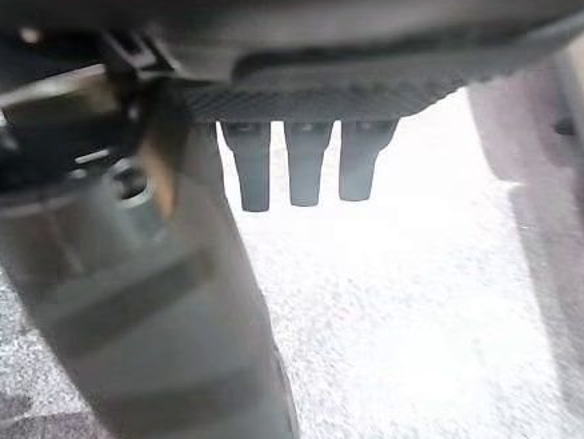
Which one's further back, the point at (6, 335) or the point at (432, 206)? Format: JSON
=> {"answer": "point at (432, 206)"}
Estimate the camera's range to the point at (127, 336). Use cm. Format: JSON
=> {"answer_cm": 6.4}
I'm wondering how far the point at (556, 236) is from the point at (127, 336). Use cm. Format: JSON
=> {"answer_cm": 71.0}
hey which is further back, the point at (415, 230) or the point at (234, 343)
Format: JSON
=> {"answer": "point at (415, 230)"}
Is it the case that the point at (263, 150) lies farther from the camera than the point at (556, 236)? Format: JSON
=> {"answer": false}
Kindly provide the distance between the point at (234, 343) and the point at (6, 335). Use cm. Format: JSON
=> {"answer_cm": 45.7}
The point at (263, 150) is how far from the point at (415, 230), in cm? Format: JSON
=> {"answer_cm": 49.2}
